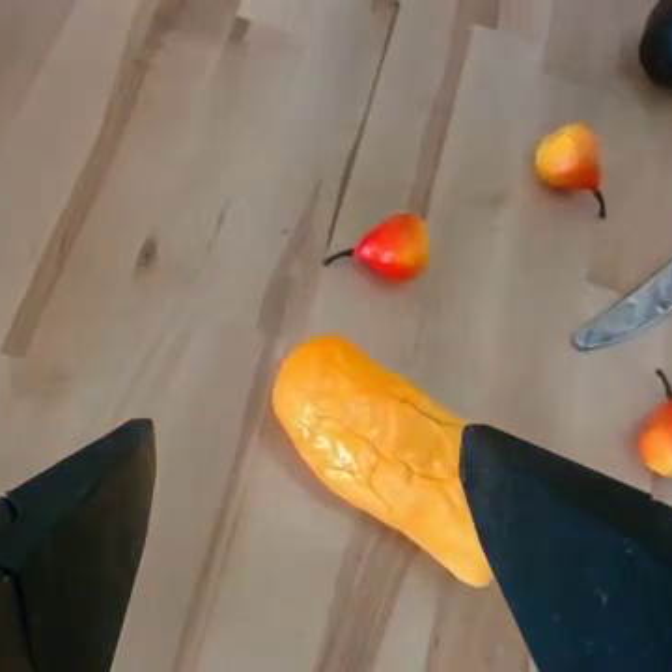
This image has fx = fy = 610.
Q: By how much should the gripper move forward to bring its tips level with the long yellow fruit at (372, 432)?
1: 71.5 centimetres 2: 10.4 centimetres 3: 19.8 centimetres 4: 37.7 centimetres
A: 2
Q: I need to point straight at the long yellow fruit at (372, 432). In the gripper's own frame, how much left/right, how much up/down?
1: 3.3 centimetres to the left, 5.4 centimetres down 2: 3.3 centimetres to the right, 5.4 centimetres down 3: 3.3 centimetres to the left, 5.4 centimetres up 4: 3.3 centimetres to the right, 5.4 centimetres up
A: 2
